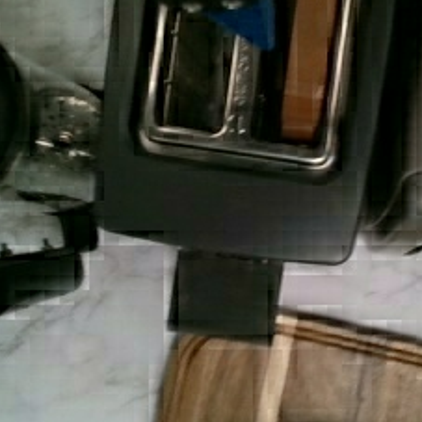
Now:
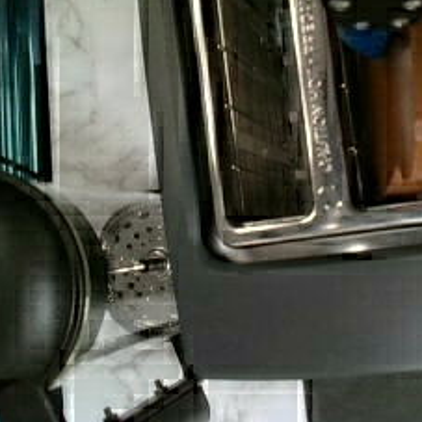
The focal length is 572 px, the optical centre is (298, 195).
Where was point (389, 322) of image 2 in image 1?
[251, 221]
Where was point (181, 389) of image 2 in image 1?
[62, 251]
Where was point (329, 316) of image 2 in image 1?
[210, 208]
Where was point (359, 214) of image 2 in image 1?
[254, 142]
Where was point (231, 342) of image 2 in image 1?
[131, 209]
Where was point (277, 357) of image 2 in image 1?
[164, 228]
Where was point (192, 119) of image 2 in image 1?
[146, 34]
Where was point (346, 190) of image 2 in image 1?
[249, 123]
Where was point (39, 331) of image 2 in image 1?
out of view
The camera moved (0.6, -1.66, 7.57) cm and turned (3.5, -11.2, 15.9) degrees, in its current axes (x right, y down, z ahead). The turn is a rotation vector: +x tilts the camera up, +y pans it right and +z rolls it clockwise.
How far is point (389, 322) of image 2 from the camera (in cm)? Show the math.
In image 1: (251, 221)
Lens distortion: small
With the camera's turn undone = (251, 221) rotated by (-3.5, 11.2, -15.9) degrees = (376, 252)
Parallax in y = 252 - 322 = -70 px
Pixels from centre = 252 - 195 = 57 px
Depth = (focal length * move down - pixels from centre * move ahead) / parallax = (572 * (-1.66) - 57 * 7.57) / (-70) = (-949.52 - 431.49) / (-70) = -1381.01 / (-70) = 19.7 cm
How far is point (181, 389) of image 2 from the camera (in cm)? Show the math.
In image 1: (62, 251)
Lens distortion: small
With the camera's turn undone = (62, 251) rotated by (-3.5, 11.2, -15.9) degrees = (209, 327)
Parallax in y = 327 - 389 = -62 px
Pixels from centre = 327 - 195 = 132 px
Depth = (focal length * move down - pixels from centre * move ahead) / parallax = (572 * (-1.66) - 132 * 7.57) / (-62) = (-949.52 - 999.24) / (-62) = -1948.76 / (-62) = 31.4 cm
